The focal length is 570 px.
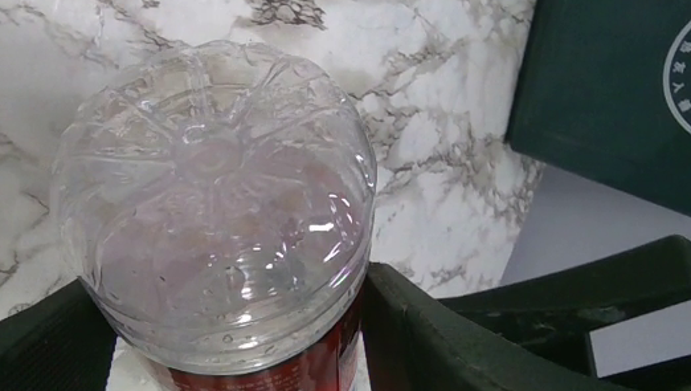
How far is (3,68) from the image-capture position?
202 millimetres

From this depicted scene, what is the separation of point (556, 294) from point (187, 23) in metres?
0.197

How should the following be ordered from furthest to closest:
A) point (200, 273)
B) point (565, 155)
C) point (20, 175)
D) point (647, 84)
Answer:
1. point (565, 155)
2. point (647, 84)
3. point (20, 175)
4. point (200, 273)

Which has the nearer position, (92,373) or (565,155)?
(92,373)

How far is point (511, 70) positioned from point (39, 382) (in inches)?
22.93

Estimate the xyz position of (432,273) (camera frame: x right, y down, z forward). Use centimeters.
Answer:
(8.9, 8.3, 62.2)

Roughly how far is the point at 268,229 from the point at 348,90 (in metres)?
0.289

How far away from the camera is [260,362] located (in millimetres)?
115

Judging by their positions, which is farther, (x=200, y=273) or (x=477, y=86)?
(x=477, y=86)

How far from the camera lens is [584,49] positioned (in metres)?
0.574

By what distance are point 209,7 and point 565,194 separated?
681mm

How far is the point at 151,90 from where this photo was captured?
0.420ft

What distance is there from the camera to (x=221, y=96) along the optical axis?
5.10 inches

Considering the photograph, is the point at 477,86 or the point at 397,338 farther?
the point at 477,86

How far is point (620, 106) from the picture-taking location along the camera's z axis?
56.6 centimetres

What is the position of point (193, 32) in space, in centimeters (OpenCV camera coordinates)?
(-7.3, -7.8, 27.0)

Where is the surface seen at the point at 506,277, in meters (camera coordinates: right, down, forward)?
(0.227, 0.118, 0.861)

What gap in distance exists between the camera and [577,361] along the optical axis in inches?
9.31

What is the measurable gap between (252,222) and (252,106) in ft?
0.101

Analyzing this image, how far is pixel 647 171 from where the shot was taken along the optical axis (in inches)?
22.25

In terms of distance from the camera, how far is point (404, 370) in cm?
10.7

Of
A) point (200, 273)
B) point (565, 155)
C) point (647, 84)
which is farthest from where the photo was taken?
point (565, 155)

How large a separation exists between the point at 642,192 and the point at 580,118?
0.292 ft
